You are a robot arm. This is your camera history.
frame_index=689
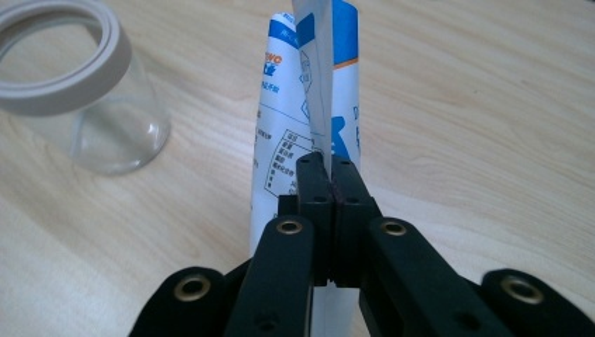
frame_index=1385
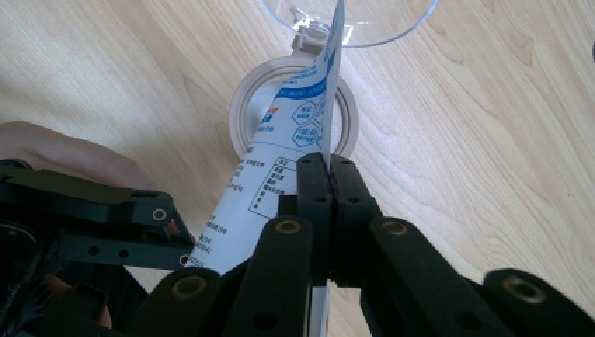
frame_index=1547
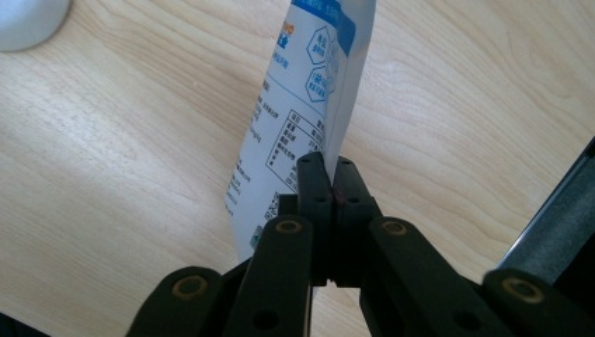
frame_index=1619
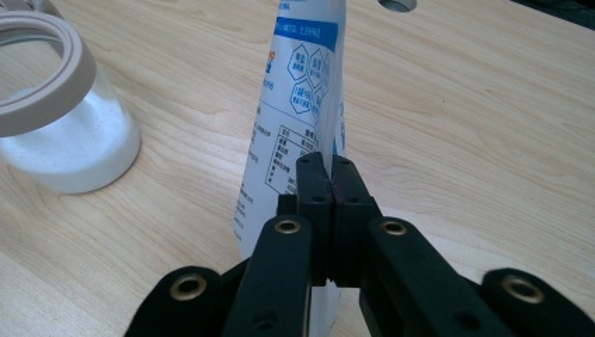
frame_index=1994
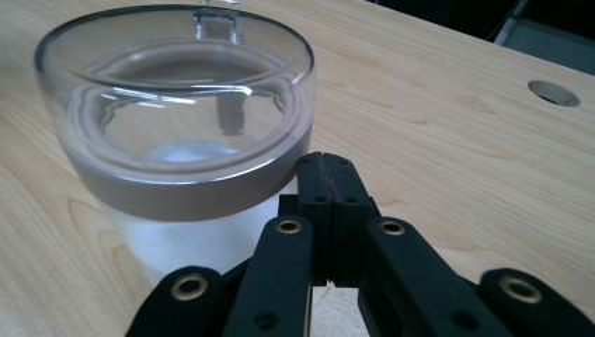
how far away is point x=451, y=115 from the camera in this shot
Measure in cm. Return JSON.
{"estimate_cm": 26.9}

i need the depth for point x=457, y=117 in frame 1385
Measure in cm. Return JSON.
{"estimate_cm": 29.7}

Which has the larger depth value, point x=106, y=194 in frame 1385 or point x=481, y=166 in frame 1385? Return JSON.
{"estimate": "point x=481, y=166 in frame 1385"}

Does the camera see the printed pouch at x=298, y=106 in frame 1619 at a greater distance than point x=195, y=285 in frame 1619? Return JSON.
{"estimate": true}

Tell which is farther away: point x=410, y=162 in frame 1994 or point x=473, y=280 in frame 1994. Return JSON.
{"estimate": "point x=410, y=162 in frame 1994"}

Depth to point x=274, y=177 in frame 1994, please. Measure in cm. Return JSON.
{"estimate_cm": 10.2}

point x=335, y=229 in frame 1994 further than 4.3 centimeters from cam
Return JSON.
{"estimate": true}

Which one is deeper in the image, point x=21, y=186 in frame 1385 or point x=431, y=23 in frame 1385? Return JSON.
{"estimate": "point x=431, y=23 in frame 1385"}

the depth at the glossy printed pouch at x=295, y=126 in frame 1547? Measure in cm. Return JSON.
{"estimate_cm": 13.2}

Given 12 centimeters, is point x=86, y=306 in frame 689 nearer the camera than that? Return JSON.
{"estimate": false}

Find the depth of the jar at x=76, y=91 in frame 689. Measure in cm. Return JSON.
{"estimate_cm": 15.5}

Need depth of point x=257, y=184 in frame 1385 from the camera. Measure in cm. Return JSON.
{"estimate_cm": 12.4}

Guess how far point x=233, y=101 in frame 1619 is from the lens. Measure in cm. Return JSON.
{"estimate_cm": 27.3}

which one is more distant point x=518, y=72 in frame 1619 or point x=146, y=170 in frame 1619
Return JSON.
{"estimate": "point x=518, y=72 in frame 1619"}

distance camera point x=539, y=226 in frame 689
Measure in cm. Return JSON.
{"estimate_cm": 22.6}

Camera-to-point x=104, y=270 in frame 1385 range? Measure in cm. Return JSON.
{"estimate_cm": 26.5}

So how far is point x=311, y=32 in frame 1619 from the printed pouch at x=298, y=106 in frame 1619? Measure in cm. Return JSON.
{"estimate_cm": 2.8}

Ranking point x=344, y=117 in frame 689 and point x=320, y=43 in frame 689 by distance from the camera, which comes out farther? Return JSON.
{"estimate": "point x=344, y=117 in frame 689"}

